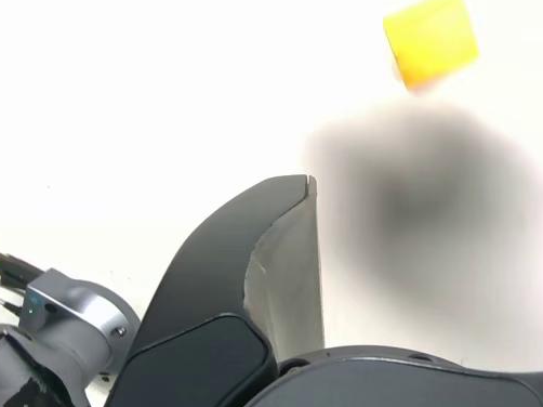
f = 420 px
Prompt: how wide would u say the yellow cube at (431,37) is
I need it in centimeters.
Response: 4.4cm

Prompt: Let me know the depth of the yellow cube at (431,37). I need it in centimeters.
Response: 23.5cm

